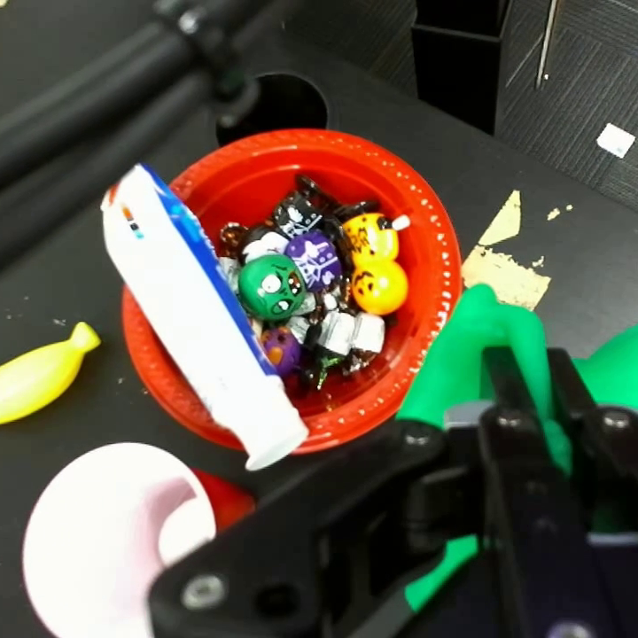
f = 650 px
Planning a pinch grasp: is the green toy at (271,284) narrower than the 0.077 m finger gap?
Yep

I need the width of the orange ball at (377,277). [metres]
0.029 m

Work out how far the green toy at (271,284) is from the orange ball at (377,277). [metres]
0.056 m

